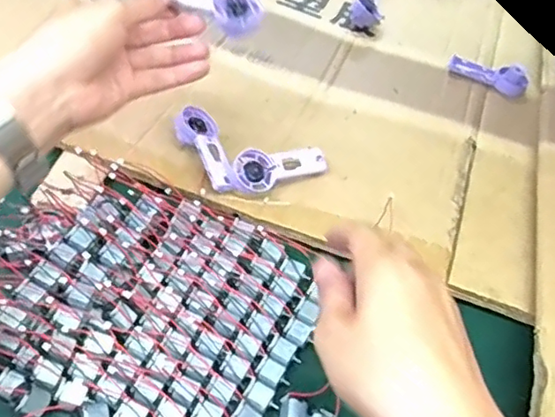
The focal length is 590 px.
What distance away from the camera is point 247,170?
52.0 cm

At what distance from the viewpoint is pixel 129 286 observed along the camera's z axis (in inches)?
17.88

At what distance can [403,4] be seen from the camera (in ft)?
2.626

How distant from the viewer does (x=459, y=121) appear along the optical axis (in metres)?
0.644

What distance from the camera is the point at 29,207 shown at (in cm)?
48.8

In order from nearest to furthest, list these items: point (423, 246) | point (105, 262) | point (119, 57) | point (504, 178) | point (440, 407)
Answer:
1. point (440, 407)
2. point (119, 57)
3. point (105, 262)
4. point (423, 246)
5. point (504, 178)

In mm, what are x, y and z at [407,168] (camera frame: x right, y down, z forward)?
(129, -40, 585)

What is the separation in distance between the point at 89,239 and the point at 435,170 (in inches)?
13.13

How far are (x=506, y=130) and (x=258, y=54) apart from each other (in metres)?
0.291

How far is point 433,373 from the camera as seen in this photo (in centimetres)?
27.2

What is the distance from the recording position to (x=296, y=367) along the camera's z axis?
45.1 centimetres

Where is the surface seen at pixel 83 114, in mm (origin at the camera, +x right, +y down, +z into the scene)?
(-128, -62, 388)

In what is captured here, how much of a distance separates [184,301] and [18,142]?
0.170 m

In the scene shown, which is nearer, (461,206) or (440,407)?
(440,407)

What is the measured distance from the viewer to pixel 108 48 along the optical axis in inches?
15.57

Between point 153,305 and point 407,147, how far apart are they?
30.7cm

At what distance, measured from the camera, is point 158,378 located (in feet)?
1.385

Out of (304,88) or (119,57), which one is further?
(304,88)

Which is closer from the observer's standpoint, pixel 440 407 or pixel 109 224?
pixel 440 407

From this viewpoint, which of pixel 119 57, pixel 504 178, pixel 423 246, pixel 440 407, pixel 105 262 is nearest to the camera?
pixel 440 407

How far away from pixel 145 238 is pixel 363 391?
259mm

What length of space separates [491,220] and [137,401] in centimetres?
34.5

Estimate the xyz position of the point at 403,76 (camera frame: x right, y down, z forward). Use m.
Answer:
(0.148, -0.155, 0.692)
